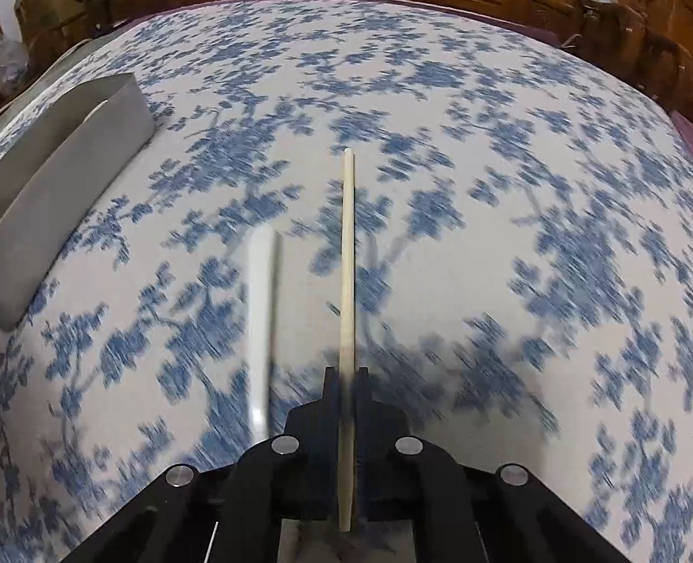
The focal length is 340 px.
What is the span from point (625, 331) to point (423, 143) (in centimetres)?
16.6

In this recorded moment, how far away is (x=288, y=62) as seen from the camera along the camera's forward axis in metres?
0.273

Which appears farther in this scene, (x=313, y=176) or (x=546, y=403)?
(x=313, y=176)

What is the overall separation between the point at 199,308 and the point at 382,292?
84 mm

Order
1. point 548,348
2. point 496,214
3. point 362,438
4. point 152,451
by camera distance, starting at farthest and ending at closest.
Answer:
point 496,214 > point 548,348 > point 152,451 > point 362,438

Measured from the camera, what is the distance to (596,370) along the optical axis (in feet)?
0.413

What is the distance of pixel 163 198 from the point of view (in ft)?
0.602

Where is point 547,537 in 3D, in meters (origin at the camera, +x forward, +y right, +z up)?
(0.044, 0.041, -0.051)

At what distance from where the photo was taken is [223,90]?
0.250 meters

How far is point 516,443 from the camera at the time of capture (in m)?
0.113

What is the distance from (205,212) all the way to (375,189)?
9.5cm

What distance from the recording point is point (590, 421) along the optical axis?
11.4cm

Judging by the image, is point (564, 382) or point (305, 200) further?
point (305, 200)

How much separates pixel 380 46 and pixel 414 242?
264 mm

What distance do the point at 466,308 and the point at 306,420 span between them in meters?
0.089

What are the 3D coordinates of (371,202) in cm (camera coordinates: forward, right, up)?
(17.5, 1.3, 4.2)

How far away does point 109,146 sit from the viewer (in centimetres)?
18.2

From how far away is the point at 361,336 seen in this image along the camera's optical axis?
13.8 centimetres

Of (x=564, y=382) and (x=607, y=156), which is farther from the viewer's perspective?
(x=607, y=156)

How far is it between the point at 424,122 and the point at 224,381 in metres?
0.205

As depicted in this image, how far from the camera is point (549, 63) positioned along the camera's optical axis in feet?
1.016

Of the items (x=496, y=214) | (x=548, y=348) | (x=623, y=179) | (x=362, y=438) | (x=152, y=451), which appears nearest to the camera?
(x=362, y=438)

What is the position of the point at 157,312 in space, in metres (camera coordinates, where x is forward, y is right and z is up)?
(0.145, -0.091, -0.014)
